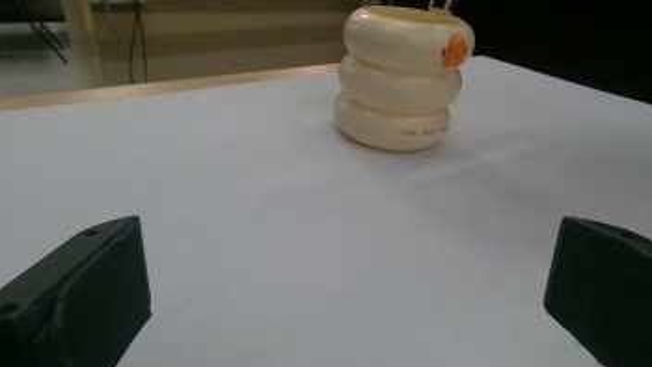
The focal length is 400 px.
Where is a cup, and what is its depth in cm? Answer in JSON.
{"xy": [403, 79], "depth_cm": 30.1}
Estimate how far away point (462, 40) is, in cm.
28.5
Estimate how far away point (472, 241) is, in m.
0.242
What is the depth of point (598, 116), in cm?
45.7
